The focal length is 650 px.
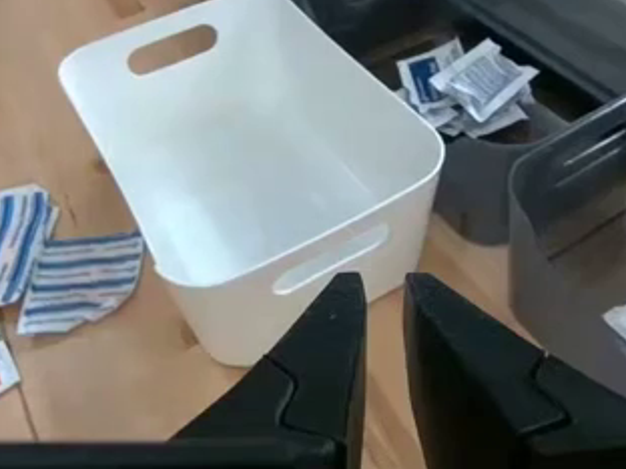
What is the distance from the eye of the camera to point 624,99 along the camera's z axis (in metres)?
0.294

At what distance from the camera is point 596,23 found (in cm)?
36.7

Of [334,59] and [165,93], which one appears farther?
[165,93]

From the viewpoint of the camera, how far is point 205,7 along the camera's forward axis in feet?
1.253

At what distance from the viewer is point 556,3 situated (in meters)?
0.387

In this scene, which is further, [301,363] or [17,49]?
[17,49]

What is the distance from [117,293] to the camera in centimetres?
35.1

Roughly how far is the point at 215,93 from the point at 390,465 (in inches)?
10.10

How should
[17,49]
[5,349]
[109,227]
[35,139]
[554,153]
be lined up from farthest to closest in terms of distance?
1. [17,49]
2. [35,139]
3. [109,227]
4. [5,349]
5. [554,153]

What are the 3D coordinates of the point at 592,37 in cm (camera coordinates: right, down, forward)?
(16.7, -11.8, 37.5)

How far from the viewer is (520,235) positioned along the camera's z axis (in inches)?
11.07

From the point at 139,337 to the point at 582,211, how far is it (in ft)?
0.785

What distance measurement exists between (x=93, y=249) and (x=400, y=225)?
0.183 metres

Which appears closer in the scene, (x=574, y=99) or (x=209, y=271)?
(x=209, y=271)

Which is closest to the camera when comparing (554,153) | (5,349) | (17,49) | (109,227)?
(554,153)

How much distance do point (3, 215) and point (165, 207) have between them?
97mm

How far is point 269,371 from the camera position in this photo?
7.3 centimetres

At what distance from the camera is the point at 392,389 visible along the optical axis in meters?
0.300

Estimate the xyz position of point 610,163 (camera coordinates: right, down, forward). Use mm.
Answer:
(152, -36, 325)

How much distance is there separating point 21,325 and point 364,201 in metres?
0.194

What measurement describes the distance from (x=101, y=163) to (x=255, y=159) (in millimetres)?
101

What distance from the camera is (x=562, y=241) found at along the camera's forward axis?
339 millimetres

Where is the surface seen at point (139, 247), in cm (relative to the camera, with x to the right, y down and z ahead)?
(-9.7, 0.7, 37.0)
